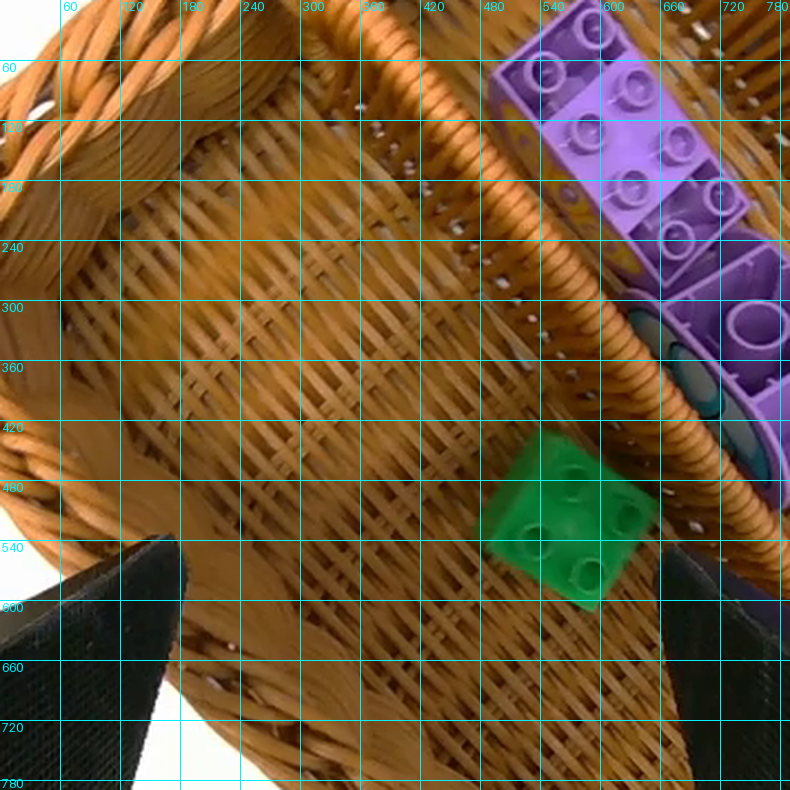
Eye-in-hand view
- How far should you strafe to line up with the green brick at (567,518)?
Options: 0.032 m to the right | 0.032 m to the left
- 0.032 m to the right
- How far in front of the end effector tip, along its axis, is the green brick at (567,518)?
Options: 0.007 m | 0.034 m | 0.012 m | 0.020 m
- 0.034 m
